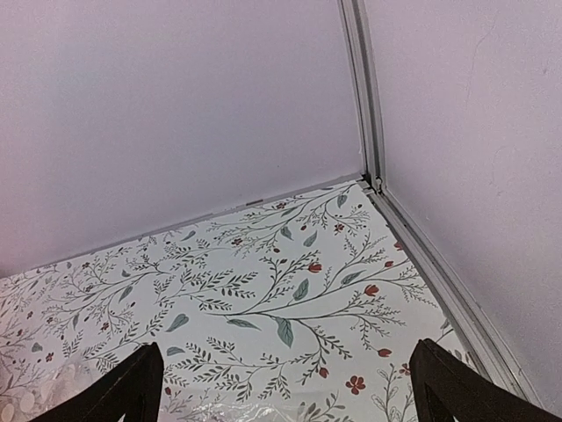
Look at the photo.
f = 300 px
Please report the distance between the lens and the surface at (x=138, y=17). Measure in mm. 332
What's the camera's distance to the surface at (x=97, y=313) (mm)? 351
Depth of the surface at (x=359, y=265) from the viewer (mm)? 331
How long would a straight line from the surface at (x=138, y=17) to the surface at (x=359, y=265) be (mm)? 448
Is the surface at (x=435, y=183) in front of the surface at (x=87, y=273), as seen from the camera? Yes
